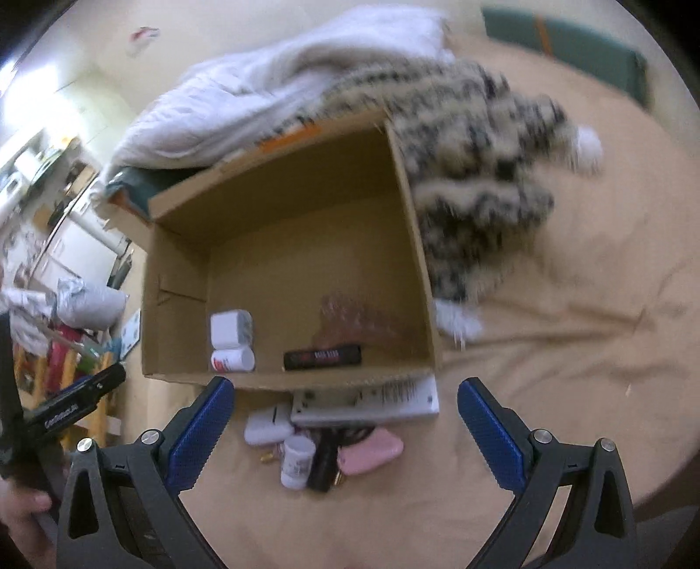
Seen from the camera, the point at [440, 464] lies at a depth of 18 centimeters.
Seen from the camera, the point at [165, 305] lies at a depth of 26 centimeters.
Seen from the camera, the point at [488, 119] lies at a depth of 25 centimeters.
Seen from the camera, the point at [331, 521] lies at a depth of 18 centimeters.
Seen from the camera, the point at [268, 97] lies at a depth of 49 centimeters.
